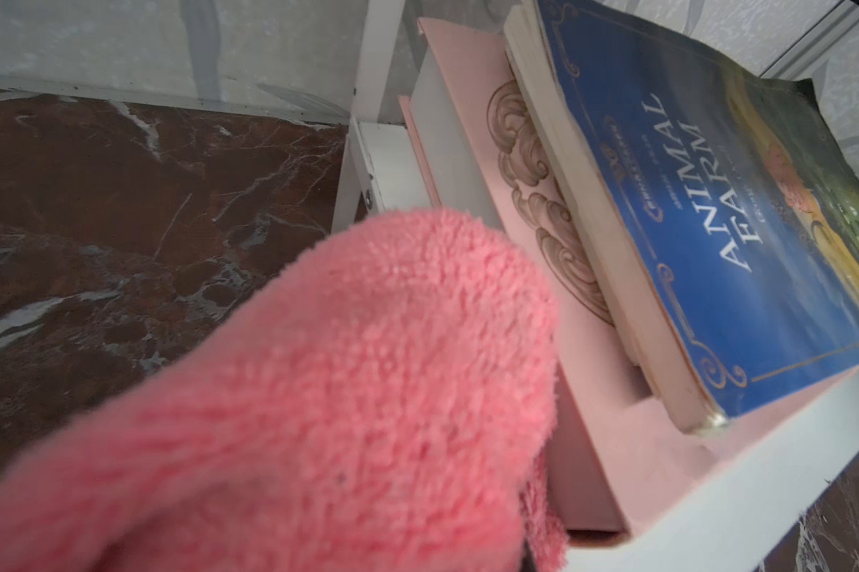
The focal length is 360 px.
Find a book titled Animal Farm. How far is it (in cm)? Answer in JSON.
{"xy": [760, 287], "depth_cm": 11.7}
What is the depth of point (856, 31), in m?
0.538
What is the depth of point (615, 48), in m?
0.138
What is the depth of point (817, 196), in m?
0.175
